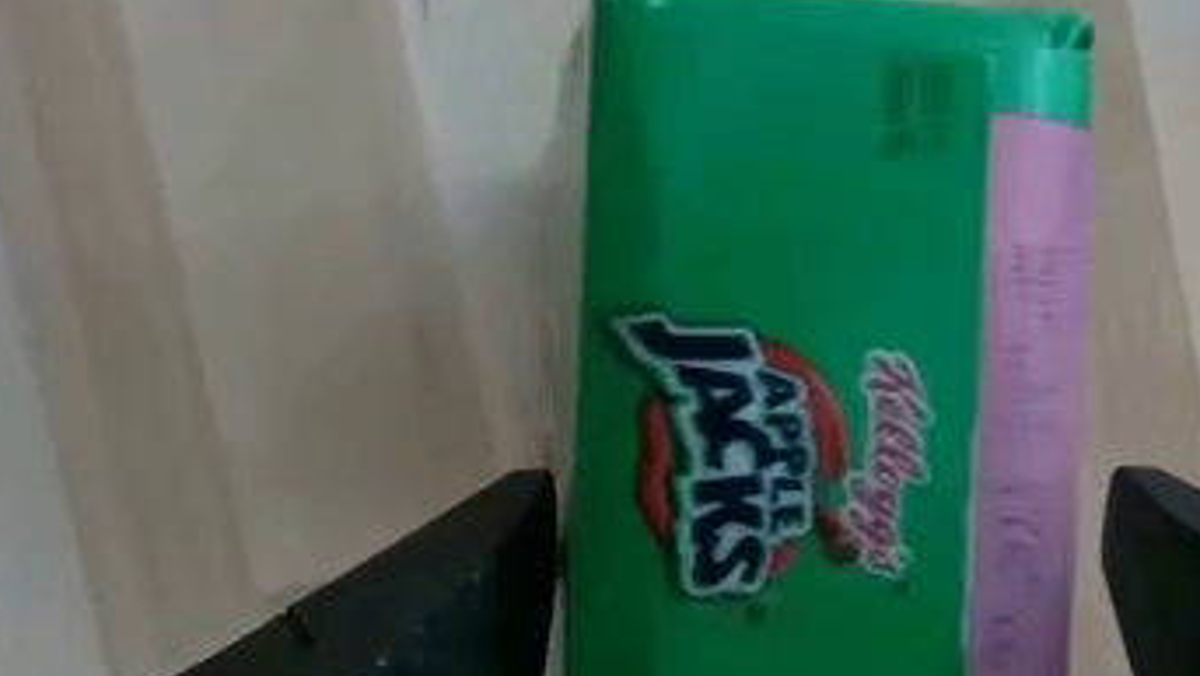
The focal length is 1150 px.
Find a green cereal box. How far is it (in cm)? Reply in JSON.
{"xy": [841, 145], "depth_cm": 8.6}
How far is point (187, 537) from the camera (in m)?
0.199
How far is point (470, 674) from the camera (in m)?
0.081
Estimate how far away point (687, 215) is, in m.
0.084
